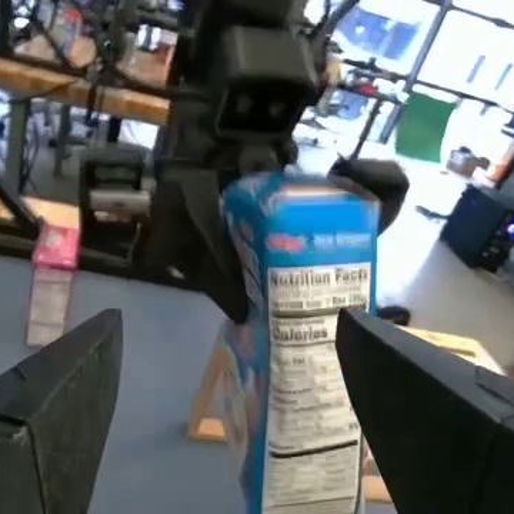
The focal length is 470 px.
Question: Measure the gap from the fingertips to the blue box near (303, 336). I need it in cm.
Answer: Distance is 5.8cm.

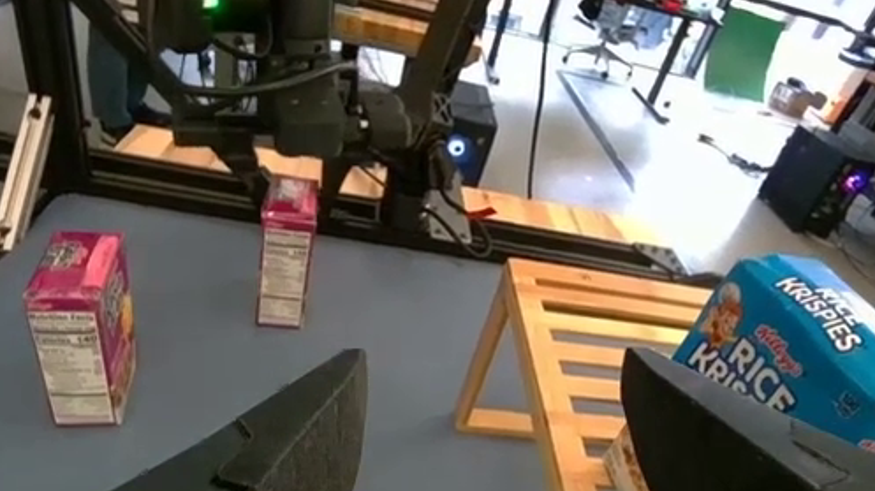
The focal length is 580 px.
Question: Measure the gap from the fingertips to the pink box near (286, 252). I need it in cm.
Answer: Distance is 39.9cm.

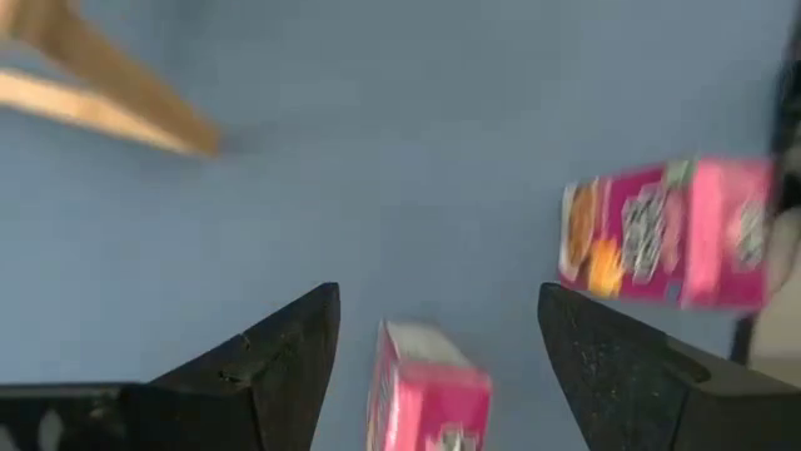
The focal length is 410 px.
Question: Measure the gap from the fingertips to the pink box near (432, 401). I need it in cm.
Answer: Distance is 8.0cm.

